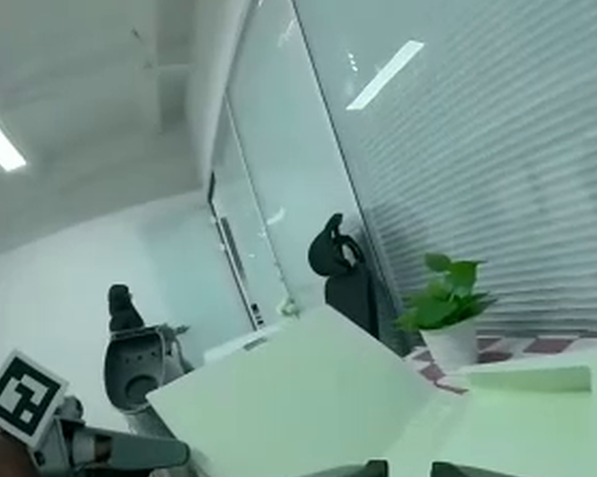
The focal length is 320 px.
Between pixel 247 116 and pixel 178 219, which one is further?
pixel 178 219

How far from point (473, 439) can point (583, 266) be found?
38.2 cm

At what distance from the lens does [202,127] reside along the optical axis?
3.165 meters

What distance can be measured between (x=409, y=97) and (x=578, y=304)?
612 mm

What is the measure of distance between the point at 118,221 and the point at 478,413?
4.242m

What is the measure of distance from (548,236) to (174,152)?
4.243 metres

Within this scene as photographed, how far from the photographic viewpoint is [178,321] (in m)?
3.709

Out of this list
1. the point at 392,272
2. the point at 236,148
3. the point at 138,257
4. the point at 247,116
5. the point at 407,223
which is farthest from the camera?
the point at 138,257

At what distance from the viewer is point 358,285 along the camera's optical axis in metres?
0.891

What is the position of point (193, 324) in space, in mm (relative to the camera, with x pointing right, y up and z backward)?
(-1220, -927, -3719)

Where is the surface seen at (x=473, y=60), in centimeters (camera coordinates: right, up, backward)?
(31.9, 37.3, -56.2)

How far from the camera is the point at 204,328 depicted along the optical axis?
371.9cm

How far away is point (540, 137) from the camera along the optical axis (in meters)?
0.467

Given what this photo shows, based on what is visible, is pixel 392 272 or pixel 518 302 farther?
pixel 392 272

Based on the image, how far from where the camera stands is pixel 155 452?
0.271 meters

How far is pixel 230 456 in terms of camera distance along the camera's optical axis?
299mm

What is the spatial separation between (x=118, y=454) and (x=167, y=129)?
14.502ft

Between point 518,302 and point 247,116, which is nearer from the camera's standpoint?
point 518,302

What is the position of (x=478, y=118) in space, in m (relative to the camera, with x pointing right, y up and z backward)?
(0.344, 0.260, -0.585)

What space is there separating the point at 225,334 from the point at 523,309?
3.563 m

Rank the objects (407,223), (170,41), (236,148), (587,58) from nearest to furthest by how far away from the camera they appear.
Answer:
(587,58) → (407,223) → (236,148) → (170,41)

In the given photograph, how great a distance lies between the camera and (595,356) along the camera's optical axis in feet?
0.813

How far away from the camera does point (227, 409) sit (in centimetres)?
34.2
